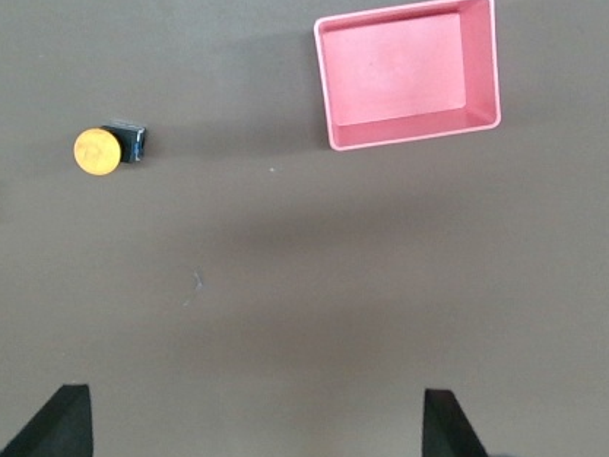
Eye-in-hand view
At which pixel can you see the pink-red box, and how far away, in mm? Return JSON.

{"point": [405, 70], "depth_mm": 521}

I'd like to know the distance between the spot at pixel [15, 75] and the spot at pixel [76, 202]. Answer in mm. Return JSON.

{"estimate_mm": 132}

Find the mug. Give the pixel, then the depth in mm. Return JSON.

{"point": null, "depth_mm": null}

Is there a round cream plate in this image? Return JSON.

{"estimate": false}

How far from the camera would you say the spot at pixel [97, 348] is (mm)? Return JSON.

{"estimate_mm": 612}

